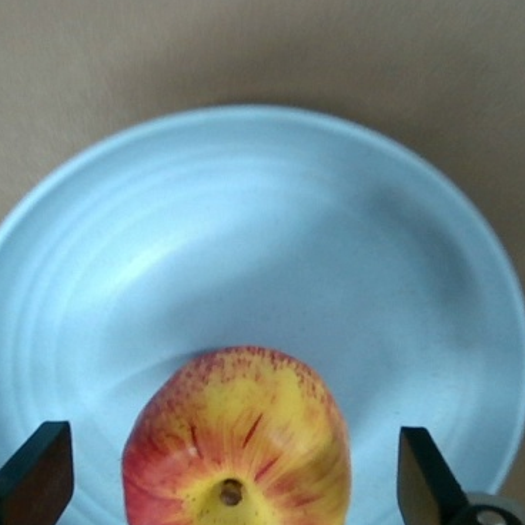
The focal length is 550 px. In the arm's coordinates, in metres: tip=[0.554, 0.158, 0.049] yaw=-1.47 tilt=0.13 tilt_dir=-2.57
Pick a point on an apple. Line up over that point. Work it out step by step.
Apple: pixel (233, 474)
Where the gripper would land: (236, 459)
Offset right in the picture ≈ -0.001 m
Offset up in the picture ≈ 0.001 m
Picture right, in the arm's axes = (cos(yaw), sin(yaw)) = (cos(-1.47), sin(-1.47)) = (0.101, -0.995)
Picture up, in the arm's axes = (-sin(yaw), cos(yaw)) = (0.995, 0.101)
Move = offset right * picture right + offset up * picture up = -0.001 * (0.101, -0.995) + 0.001 * (0.995, 0.101) = (0.001, 0.001) m
New position = tip + move = (0.554, 0.158) + (0.001, 0.001) = (0.555, 0.159) m
Distance to move = sqrt(0.001^2 + 0.001^2) = 0.001 m
Lined up before the move (within 0.02 m)? 0.001 < 0.02, so yes
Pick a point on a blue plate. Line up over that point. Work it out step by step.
Blue plate: pixel (240, 217)
Where the gripper would land: (236, 459)
Offset right in the picture ≈ 0.004 m
Offset up in the picture ≈ 0.066 m
Picture right, in the arm's axes = (cos(yaw), sin(yaw)) = (cos(-1.47), sin(-1.47)) = (0.101, -0.995)
Picture up, in the arm's axes = (-sin(yaw), cos(yaw)) = (0.995, 0.101)
Move = offset right * picture right + offset up * picture up = 0.004 * (0.101, -0.995) + 0.066 * (0.995, 0.101) = (0.066, 0.003) m
New position = tip + move = (0.554, 0.158) + (0.066, 0.003) = (0.620, 0.161) m
Distance to move = sqrt(0.066^2 + 0.003^2) = 0.066 m
Lined up before the move (within 0.02 m)? 0.066 >= 0.02, so no
